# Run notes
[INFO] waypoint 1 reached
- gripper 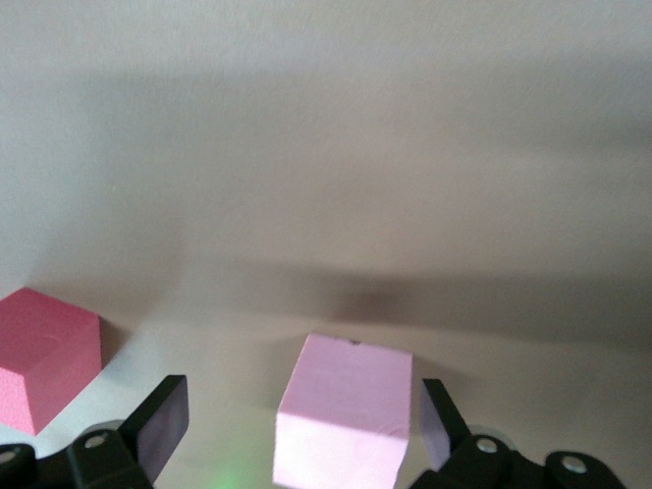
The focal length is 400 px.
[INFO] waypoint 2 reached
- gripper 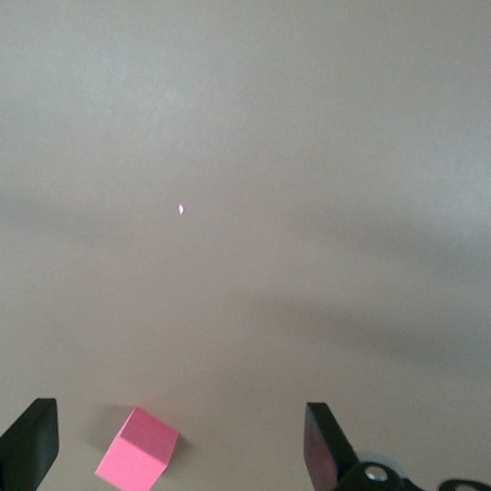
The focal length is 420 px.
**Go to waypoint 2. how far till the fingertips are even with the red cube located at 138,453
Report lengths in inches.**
Roughly 10 in.

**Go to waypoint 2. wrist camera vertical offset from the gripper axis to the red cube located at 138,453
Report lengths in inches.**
6 in down in the tool frame.

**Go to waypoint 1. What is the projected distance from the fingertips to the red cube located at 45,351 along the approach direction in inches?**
It's 3 in.

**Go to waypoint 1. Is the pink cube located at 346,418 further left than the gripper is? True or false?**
false

